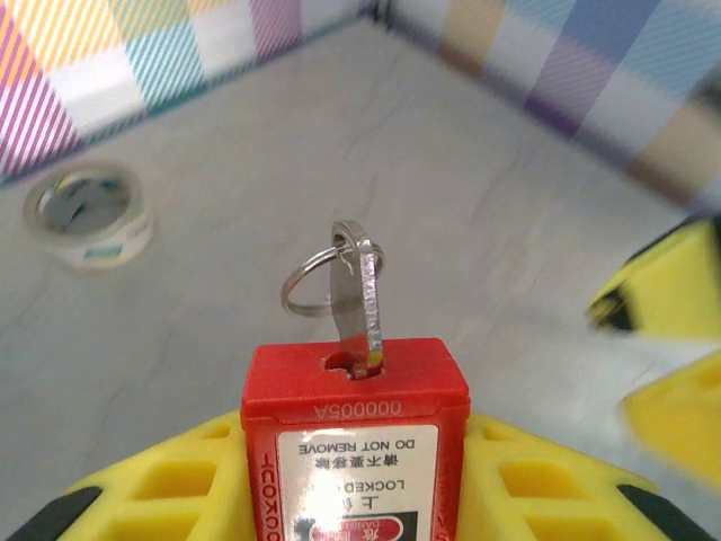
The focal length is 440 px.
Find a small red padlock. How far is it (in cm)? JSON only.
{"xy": [354, 427], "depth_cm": 7.2}
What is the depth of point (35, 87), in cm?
44.9
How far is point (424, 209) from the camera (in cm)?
49.9
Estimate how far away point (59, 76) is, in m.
0.459
